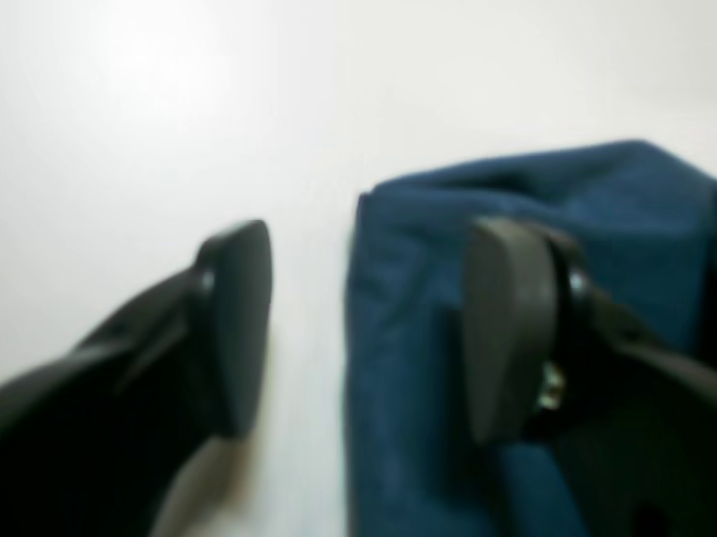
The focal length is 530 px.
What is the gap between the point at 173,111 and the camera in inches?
5.42

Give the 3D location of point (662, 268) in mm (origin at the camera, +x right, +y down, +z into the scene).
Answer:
(89, 0, 151)

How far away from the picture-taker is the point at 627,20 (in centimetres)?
19.0

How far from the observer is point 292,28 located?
0.493ft

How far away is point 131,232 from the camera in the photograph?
0.131m

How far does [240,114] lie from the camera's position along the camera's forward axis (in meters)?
0.143

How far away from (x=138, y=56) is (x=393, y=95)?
6.9 centimetres

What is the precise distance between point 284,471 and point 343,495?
1.7 cm

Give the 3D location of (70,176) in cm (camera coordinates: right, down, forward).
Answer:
(-6.9, -2.2, 12.8)

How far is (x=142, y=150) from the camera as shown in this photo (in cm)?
13.4

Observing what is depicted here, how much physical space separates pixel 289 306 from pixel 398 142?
2.28 inches

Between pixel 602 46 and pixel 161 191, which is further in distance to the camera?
pixel 602 46

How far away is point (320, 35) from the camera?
0.153 m

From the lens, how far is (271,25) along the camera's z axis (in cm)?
14.8

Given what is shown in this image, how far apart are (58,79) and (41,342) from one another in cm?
6.3

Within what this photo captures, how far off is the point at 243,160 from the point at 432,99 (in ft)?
0.200

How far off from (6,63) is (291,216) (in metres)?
0.076

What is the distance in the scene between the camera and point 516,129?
0.169 metres

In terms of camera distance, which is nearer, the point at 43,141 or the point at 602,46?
the point at 43,141

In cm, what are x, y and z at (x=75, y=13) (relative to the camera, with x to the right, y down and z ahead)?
(-7.0, -6.3, 13.4)
